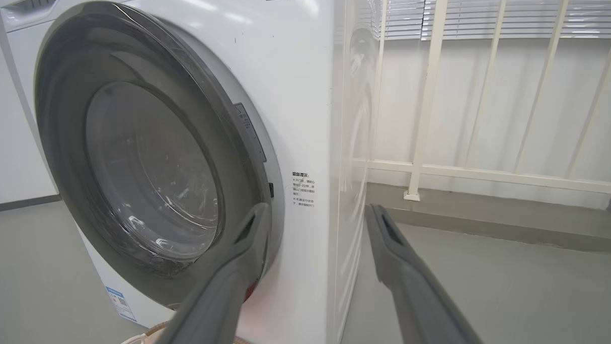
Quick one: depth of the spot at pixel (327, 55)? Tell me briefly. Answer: 24.5 centimetres from the camera.
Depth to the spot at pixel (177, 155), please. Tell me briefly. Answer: Somewhere near 42.1 centimetres.
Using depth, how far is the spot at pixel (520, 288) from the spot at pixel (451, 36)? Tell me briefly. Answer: approx 89.8 centimetres
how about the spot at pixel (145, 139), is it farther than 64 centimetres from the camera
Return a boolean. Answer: False
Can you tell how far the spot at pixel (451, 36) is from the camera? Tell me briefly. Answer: 90.5 centimetres.
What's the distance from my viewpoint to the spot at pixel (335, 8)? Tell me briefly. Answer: Around 23.2 centimetres.
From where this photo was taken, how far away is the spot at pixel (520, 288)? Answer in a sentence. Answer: It's 72.2 centimetres away.
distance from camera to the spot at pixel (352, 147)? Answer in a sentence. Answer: The camera is 37.1 centimetres from the spot at pixel (352, 147).
